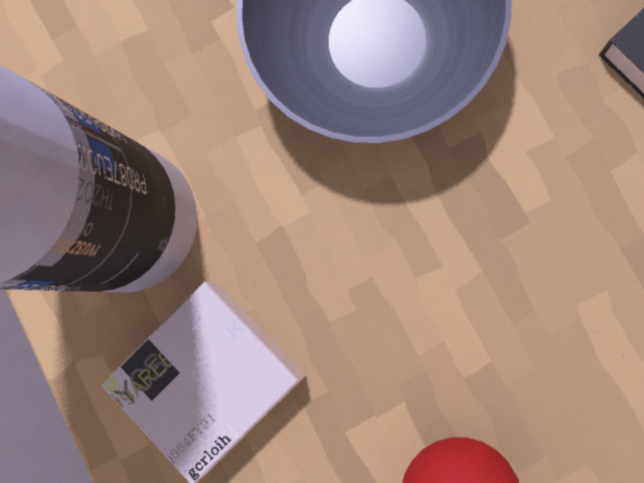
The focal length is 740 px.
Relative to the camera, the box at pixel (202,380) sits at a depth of 0.409 m.
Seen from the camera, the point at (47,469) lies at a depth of 0.928 m.
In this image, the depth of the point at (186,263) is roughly 0.445 m.
